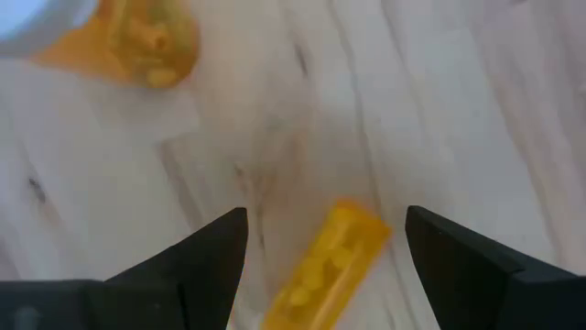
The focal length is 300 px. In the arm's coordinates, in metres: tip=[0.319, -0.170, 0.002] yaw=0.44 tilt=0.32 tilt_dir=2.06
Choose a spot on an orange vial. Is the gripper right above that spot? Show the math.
Orange vial: pixel (327, 257)
Spot straight below the gripper: (324, 215)
Offset right in the picture ~ 0.001 m
Offset up in the picture ~ -0.015 m
Picture right, in the arm's axes = (cos(yaw), sin(yaw)) = (cos(0.44), sin(0.44)) = (0.905, 0.426)
Picture up, in the arm's axes = (-sin(yaw), cos(yaw)) = (-0.426, 0.905)
Move = offset right * picture right + offset up * picture up = 0.001 * (0.905, 0.426) + (-0.015) * (-0.426, 0.905) = (0.007, -0.013) m
Goal = tip + move = (0.319, -0.170) + (0.007, -0.013) = (0.326, -0.183) m
Distance to move = sqrt(0.007**2 + (-0.013)**2) = 0.015 m
Lined up (within 0.02 m)? 0.015 < 0.02, so yes
